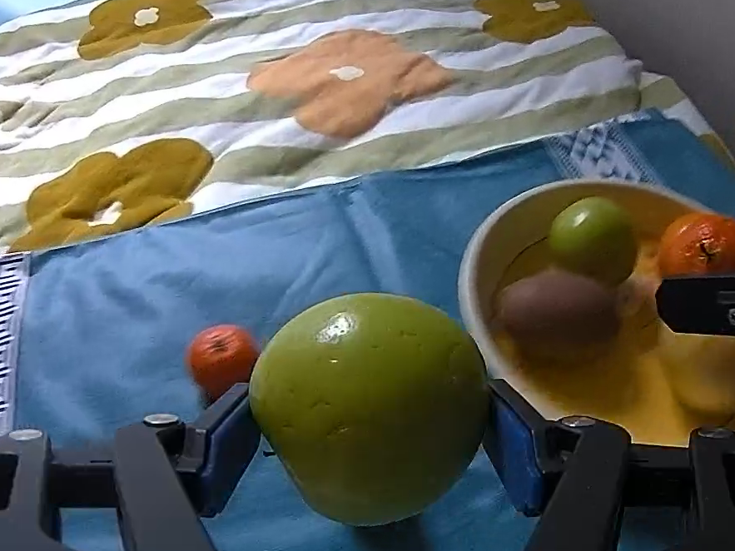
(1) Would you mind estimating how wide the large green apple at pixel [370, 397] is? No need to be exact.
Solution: The large green apple at pixel [370, 397]: about 0.05 m.
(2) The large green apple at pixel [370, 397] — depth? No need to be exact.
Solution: Roughly 0.12 m from the viewpoint.
